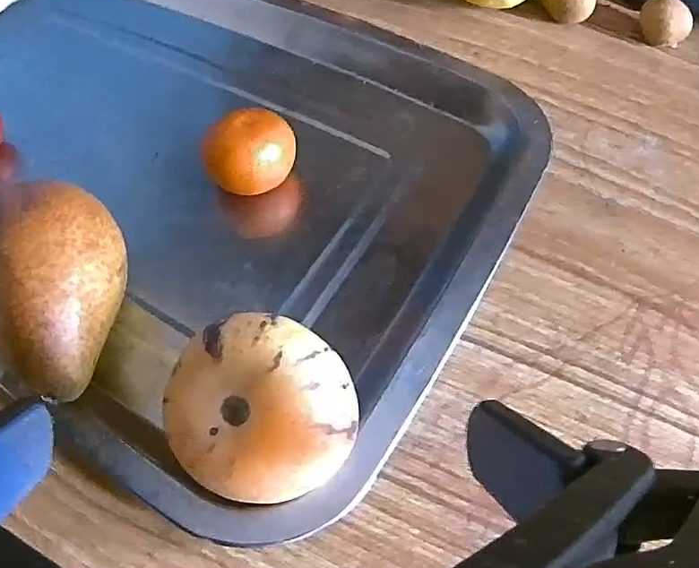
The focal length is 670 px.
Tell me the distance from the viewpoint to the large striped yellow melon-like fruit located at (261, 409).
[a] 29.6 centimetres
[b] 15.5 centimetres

[b]

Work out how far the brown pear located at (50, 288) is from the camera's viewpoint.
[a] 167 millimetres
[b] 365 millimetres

[a]

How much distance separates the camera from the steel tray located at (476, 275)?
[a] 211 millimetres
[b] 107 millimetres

[a]

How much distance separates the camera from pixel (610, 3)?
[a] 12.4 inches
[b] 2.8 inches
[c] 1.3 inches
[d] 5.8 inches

[a]

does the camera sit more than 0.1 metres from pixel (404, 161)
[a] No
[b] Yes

[b]

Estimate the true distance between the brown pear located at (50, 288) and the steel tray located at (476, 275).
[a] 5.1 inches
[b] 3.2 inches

[a]

